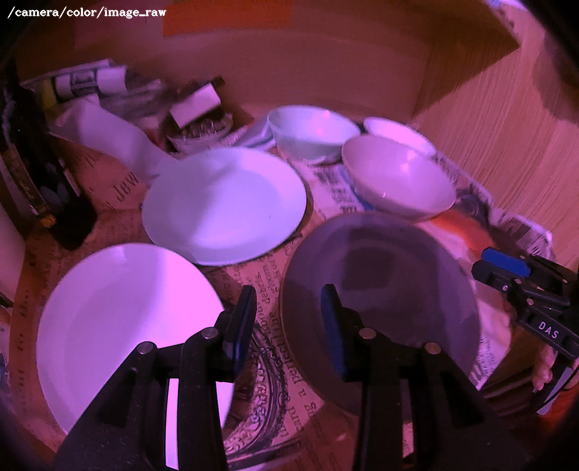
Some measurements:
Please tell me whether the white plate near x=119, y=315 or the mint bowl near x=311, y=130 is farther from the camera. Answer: the mint bowl
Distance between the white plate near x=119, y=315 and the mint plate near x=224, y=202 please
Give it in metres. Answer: 0.162 m
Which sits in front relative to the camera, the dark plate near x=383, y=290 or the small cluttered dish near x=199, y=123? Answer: the dark plate
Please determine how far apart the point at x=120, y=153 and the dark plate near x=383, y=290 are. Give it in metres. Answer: 0.317 m
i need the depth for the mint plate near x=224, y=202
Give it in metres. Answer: 0.241 m
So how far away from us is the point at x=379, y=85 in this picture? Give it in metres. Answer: 0.352 m
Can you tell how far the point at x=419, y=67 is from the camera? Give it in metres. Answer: 0.315 m
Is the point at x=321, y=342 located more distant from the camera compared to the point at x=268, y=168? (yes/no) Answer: no
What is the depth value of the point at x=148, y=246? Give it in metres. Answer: 0.170 m
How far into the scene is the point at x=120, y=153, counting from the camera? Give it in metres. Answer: 0.194 m
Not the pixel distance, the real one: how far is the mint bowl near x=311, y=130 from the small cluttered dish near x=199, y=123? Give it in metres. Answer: 0.189 m
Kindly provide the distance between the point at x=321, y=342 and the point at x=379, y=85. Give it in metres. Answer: 0.463 m
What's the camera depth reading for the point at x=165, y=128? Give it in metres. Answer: 0.255 m
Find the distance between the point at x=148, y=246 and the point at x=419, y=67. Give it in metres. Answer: 0.571 m
